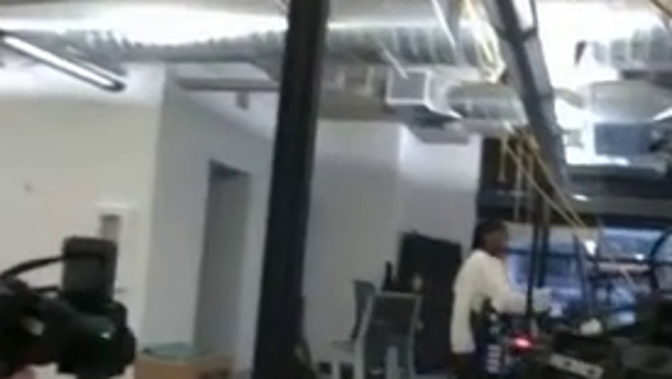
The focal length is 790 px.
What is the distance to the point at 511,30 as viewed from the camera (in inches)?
135.86

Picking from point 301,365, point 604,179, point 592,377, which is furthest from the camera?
point 604,179

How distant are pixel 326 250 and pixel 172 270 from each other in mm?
1035

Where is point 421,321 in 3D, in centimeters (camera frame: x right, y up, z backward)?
(55.7, -85.9, -509.3)

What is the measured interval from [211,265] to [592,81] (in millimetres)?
2857

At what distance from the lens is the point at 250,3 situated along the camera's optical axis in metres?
4.707

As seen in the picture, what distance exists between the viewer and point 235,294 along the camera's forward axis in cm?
569.6

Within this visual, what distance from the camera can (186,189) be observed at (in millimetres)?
5509

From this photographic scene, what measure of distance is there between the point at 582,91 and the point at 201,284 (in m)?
2.880

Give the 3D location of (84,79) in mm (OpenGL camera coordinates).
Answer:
(-1639, 705, -5356)

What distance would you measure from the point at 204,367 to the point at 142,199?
1.175 metres

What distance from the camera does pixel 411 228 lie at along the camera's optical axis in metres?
5.352

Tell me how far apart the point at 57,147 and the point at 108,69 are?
24.14 inches

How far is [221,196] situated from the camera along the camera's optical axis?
575.8cm

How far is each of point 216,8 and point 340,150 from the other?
4.198 feet

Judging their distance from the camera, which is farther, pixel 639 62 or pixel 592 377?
pixel 639 62

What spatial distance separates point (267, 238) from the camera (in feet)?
2.688

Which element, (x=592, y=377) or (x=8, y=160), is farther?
(x=8, y=160)

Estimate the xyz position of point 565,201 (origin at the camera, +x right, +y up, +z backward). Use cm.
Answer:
(150.0, -8.5, -515.5)

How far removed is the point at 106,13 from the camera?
4766mm

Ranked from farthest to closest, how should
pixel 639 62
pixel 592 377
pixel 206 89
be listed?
pixel 206 89 > pixel 639 62 > pixel 592 377

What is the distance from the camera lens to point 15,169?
5.314 m
